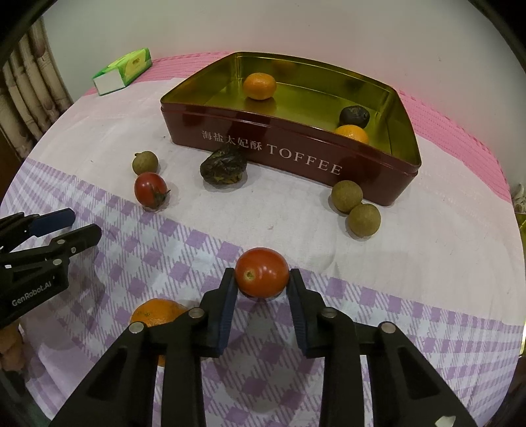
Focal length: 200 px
gripper aperture needed for the wrinkled dark fruit at (x=225, y=166) in inches? Use a full sentence.
From the image, the width of the wrinkled dark fruit at (x=225, y=166) is estimated at 1.3 inches.
How far is the wrinkled dark fruit at (x=225, y=166) away from the red tomato at (x=262, y=270) in inches? Reply in plain English.
Straight-line distance, the wrinkled dark fruit at (x=225, y=166) to the red tomato at (x=262, y=270): 3.1 inches.
For the red tomato at (x=262, y=270), is its width over 0.5 inches? (yes/no)
Yes.
camera to the red tomato at (x=262, y=270) distance pls
In inches, please. Use a full sentence.
From the lens, the red tomato at (x=262, y=270) is about 4.0 inches away.
